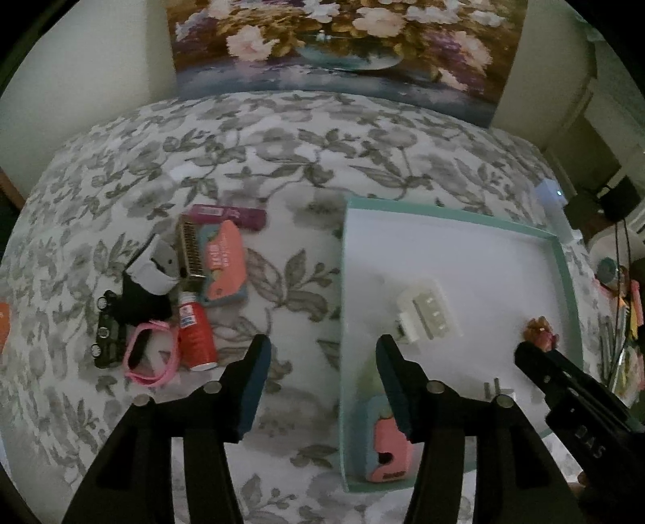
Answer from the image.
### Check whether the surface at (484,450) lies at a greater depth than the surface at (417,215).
Nope.

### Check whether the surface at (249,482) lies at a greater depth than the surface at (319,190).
Nope.

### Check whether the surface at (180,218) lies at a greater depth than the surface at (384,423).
Yep.

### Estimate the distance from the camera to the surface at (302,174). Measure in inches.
The surface at (302,174) sits about 9.9 inches away.

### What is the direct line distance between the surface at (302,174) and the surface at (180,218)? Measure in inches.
It comes to 5.3 inches.

